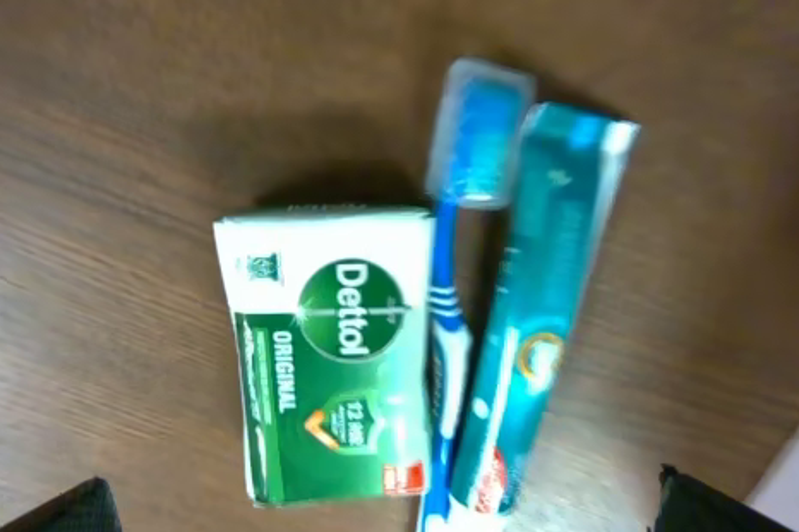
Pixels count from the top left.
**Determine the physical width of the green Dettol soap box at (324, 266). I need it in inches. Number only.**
2

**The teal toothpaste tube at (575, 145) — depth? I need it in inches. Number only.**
6

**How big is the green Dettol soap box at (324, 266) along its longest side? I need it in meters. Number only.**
0.09

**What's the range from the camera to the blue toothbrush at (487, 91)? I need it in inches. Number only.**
6

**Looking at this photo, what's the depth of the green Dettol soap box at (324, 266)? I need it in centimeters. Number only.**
15

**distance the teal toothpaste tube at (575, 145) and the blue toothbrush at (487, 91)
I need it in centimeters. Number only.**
3

